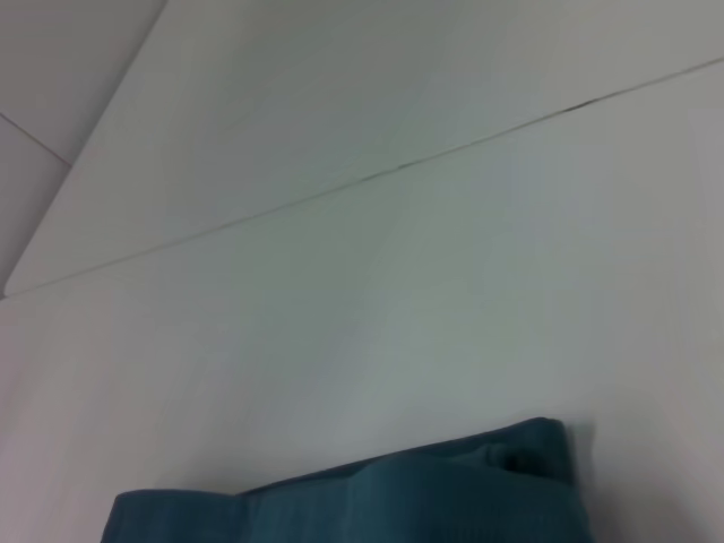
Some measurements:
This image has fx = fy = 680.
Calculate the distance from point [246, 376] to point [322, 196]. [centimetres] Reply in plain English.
It's about 13.2 centimeters.
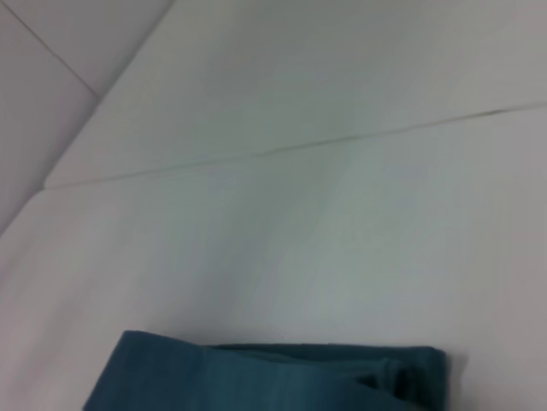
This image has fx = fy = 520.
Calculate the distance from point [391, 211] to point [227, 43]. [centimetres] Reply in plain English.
It's about 47.9 centimeters.
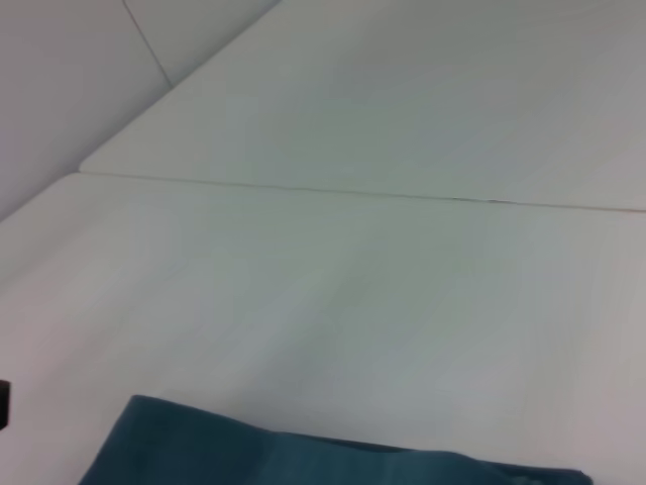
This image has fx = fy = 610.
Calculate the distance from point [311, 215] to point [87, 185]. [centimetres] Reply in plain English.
It's about 36.8 centimeters.
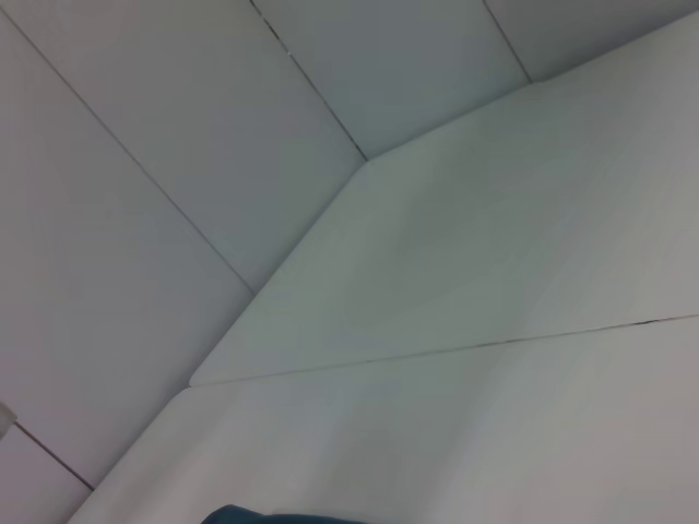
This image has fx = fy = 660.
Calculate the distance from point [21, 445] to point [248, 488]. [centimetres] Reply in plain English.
It's about 39.7 centimeters.
